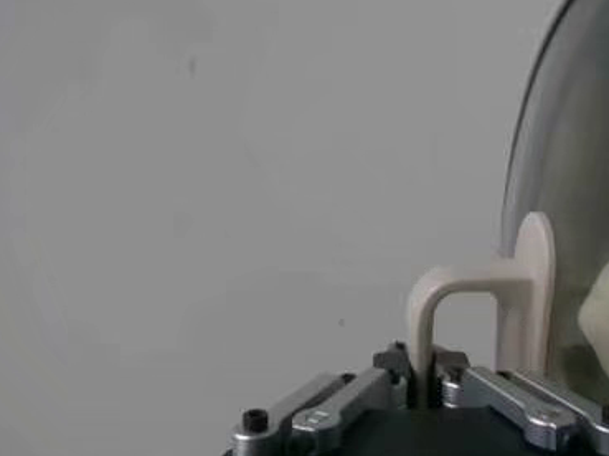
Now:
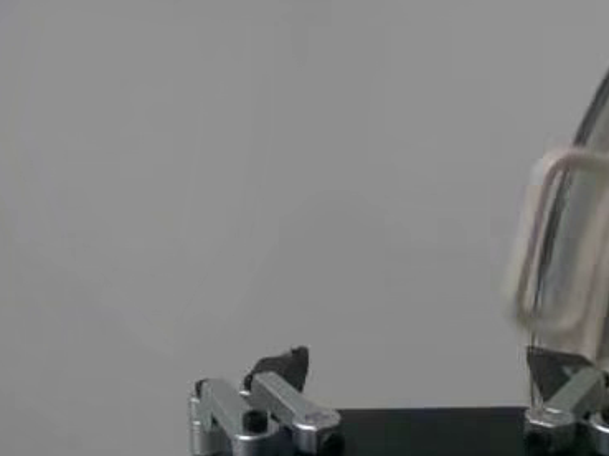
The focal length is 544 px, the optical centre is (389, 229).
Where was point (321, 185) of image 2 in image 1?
[254, 251]
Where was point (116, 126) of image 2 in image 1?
[13, 230]
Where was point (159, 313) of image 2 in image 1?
[106, 423]
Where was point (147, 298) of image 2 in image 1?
[90, 410]
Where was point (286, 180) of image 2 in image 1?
[214, 254]
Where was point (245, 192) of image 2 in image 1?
[171, 275]
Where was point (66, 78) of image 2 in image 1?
out of view
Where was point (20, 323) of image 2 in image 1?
out of view
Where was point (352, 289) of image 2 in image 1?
[313, 358]
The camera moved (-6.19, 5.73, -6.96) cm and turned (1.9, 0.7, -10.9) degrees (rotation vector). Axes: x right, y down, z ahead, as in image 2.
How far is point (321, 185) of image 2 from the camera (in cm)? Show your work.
Match in image 1: (254, 251)
Lens distortion: small
Without the rotation = (254, 251) rotated by (-1.9, -0.7, 10.9) degrees = (243, 242)
Disparity in x = 243 − 321 = -78 px
Pixels from centre = 243 − 389 = -146 px
Depth = (focal length × move right − pixels from centre × move ahead) ÷ disparity = (544 × (-6.19) − (-146) × (-6.96)) ÷ (-78) = (-3367.36 − 1016.16) ÷ (-78) = -4383.52 ÷ (-78) = 56.2 cm
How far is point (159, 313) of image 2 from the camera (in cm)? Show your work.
Match in image 1: (106, 423)
Lens distortion: small
Without the rotation = (106, 423) rotated by (-1.9, -0.7, 10.9) degrees = (60, 386)
Disparity in x = 60 − 159 = -99 px
Pixels from centre = 60 − 389 = -329 px
Depth = (focal length × move right − pixels from centre × move ahead) ÷ disparity = (544 × (-6.19) − (-329) × (-6.96)) ÷ (-99) = (-3367.36 − 2289.84) ÷ (-99) = -5657.2 ÷ (-99) = 57.1 cm
